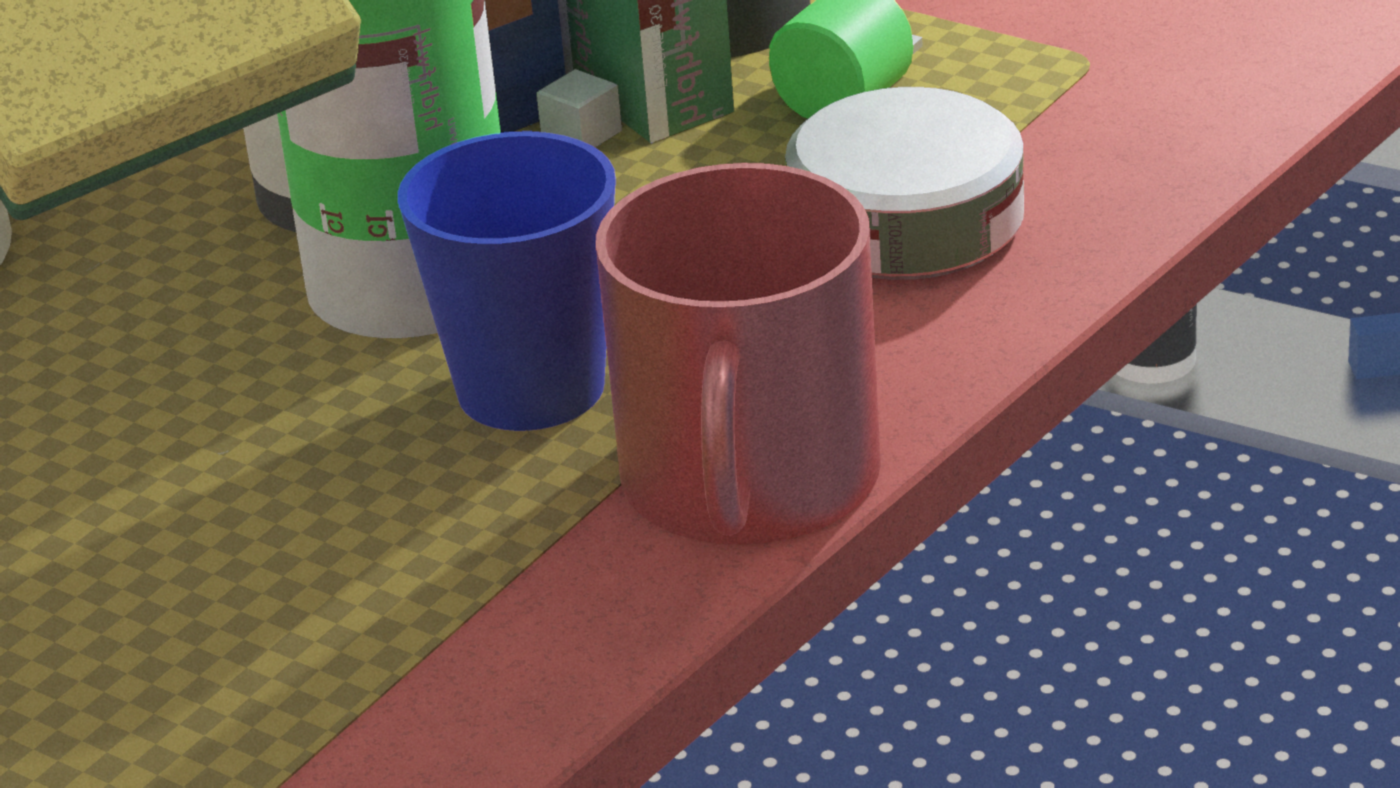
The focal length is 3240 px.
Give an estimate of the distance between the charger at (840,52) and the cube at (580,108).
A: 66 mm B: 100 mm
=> B
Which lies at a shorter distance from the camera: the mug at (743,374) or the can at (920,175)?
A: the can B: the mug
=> B
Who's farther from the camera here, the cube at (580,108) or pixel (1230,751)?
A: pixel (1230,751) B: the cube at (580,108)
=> A
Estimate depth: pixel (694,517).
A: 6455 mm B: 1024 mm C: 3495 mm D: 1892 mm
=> B
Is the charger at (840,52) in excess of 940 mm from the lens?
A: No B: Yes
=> B
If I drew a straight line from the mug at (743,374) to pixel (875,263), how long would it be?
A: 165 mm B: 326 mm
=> A
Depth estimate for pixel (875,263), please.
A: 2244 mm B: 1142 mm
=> B
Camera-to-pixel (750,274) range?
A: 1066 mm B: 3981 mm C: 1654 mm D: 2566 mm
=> A
